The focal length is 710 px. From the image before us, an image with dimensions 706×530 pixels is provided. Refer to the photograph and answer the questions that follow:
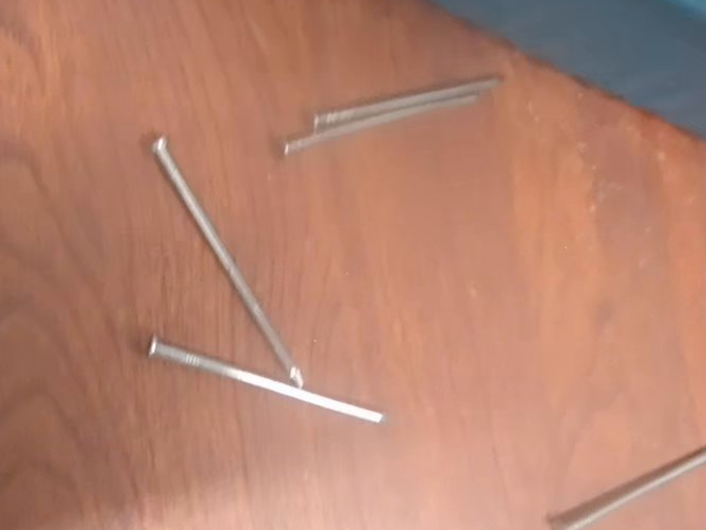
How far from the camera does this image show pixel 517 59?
9.70 inches

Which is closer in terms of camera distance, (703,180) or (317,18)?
(317,18)

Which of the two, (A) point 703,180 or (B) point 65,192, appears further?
(A) point 703,180

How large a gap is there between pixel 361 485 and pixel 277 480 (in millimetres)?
26

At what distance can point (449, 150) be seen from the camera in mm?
232

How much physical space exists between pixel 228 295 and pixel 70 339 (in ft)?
0.14

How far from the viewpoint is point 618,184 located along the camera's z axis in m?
0.26

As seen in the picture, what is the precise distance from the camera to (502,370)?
9.12 inches

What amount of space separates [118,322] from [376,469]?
0.08 metres

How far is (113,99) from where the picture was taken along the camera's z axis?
7.46 inches

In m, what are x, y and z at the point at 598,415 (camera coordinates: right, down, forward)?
(0.080, 0.046, 0.245)

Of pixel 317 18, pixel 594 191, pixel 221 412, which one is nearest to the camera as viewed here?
pixel 221 412

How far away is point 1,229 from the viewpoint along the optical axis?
17.4 cm

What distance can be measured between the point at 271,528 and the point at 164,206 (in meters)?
0.09

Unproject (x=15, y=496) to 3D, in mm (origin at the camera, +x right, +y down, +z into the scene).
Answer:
(-84, 53, 170)

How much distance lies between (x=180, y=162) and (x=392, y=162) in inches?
2.62

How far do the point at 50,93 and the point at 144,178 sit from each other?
0.107ft

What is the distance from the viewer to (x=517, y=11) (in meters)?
0.21

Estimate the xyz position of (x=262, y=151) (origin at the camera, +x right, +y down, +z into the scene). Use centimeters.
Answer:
(-2.8, -3.1, 20.6)

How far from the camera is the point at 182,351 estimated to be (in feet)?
0.62

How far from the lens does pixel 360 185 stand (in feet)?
0.71

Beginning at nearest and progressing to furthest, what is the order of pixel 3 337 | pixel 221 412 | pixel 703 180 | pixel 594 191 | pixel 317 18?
1. pixel 3 337
2. pixel 221 412
3. pixel 317 18
4. pixel 594 191
5. pixel 703 180

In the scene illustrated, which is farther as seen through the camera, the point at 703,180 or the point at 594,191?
the point at 703,180
